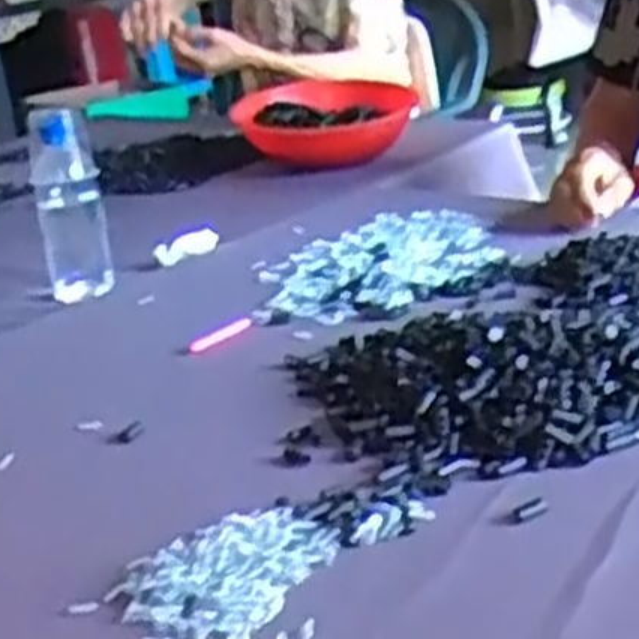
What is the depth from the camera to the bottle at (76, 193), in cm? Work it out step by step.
Opposite edges: (54, 108), (83, 300)
Actual span parallel to the image plane ≈ 18.9 cm
Span in the image = √((83 − 54)² + (300 − 108)²) = 194 px
Focal length ≈ 1150 px
Depth = focal length × actual span ÷ span in the image = 1150 × 18.9 ÷ 194 = 112.0 cm
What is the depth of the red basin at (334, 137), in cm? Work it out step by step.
Opposite edges: (229, 120), (410, 120)
Actual span parallel to the image plane ≈ 24.0 cm
Span in the image = 410 − 229 = 181 px
Depth = focal length × actual span ÷ span in the image = 1150 × 24.0 ÷ 181 = 152.5 cm
